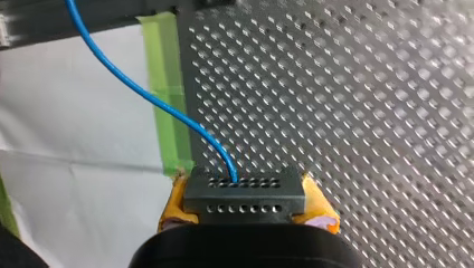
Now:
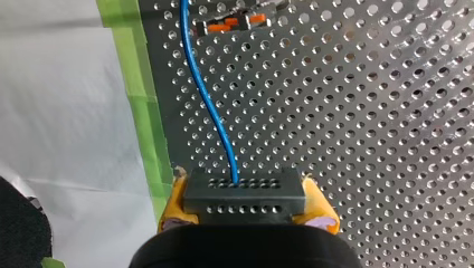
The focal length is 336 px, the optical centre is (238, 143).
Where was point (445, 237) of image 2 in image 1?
out of view
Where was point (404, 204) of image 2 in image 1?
out of view
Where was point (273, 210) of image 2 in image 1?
moved
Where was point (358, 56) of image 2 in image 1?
[366, 232]
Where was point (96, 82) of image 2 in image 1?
[150, 212]
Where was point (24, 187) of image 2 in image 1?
out of view
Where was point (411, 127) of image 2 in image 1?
out of view
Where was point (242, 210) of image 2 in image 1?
moved
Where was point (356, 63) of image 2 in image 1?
[364, 237]
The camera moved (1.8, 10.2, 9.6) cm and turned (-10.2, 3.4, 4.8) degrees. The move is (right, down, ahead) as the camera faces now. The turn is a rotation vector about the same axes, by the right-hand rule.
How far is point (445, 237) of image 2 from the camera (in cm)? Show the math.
Match in image 1: out of view, so can't triangulate
Depth by eye ≈ 37.8 cm
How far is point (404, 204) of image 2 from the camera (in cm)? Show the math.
Match in image 1: out of view, so can't triangulate
Depth by eye ≈ 37.5 cm
